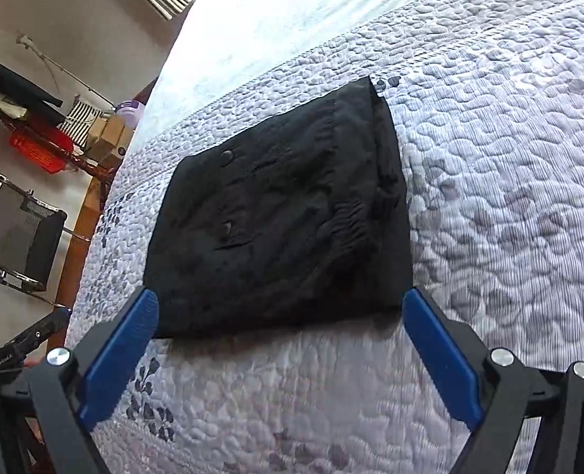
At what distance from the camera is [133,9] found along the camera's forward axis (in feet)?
5.25

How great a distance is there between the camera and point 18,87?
49.53 inches

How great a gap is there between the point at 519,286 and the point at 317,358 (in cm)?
18.5

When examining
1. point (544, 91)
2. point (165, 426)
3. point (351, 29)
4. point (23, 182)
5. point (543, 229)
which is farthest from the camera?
point (23, 182)

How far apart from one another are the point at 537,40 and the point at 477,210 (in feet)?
0.77

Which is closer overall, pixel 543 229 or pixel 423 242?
pixel 543 229

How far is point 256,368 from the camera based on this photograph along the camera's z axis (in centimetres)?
32.0

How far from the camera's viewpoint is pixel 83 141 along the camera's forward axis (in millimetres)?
1957

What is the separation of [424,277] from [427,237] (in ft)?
0.12

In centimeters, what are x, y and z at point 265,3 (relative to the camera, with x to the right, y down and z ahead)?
(-7.2, -65.0, 74.4)

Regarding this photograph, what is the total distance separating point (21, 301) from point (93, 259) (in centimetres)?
160.2

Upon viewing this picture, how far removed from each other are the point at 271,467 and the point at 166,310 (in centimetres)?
20.6

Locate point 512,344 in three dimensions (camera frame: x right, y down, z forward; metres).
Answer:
(0.162, 0.084, 0.192)

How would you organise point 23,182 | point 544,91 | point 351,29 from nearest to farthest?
point 544,91, point 351,29, point 23,182

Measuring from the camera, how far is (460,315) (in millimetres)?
227

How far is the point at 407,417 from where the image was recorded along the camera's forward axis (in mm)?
220

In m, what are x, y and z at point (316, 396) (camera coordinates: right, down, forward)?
(0.023, 0.146, 0.273)

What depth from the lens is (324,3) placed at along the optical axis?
0.56m

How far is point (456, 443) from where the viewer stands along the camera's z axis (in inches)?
7.36

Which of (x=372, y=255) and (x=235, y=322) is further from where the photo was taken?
(x=235, y=322)

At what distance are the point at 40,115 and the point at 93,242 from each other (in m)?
1.46

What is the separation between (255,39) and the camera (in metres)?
0.68

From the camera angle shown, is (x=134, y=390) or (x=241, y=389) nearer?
(x=241, y=389)
